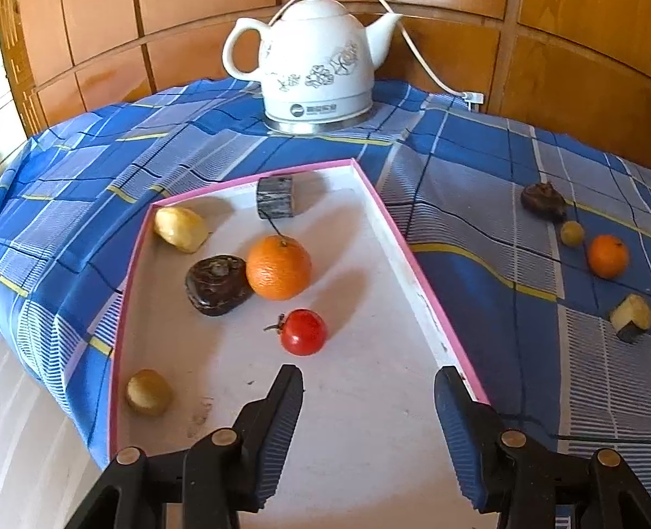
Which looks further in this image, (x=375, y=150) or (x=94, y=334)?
(x=375, y=150)

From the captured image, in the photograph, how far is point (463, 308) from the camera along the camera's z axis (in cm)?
19.3

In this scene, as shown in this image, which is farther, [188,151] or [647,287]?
[188,151]

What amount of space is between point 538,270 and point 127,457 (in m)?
0.280

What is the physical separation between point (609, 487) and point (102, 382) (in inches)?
10.81

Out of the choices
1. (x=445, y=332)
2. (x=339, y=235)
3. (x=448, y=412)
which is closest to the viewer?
(x=448, y=412)

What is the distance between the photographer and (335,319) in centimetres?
20.7

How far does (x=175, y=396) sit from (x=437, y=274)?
0.186 m

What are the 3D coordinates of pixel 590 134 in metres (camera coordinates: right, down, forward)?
(0.445, -0.238, 0.411)

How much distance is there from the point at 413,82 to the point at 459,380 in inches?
21.46

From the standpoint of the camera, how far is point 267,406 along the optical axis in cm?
9.1

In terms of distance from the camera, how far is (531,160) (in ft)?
1.158

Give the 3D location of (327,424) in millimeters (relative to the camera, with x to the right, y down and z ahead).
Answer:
(0, 83, 162)

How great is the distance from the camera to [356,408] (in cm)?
16.7

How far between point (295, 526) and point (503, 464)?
0.116 meters

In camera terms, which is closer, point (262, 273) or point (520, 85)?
point (262, 273)

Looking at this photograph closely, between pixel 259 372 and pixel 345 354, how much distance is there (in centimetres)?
5.1

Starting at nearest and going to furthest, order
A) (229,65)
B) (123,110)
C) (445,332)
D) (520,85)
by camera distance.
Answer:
(445,332) < (229,65) < (520,85) < (123,110)

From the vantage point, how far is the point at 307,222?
274 mm

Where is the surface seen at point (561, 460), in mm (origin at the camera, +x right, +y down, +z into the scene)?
(58, 49, 58)

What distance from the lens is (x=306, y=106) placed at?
380 mm

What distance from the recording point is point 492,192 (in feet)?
0.983

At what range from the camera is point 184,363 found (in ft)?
0.631
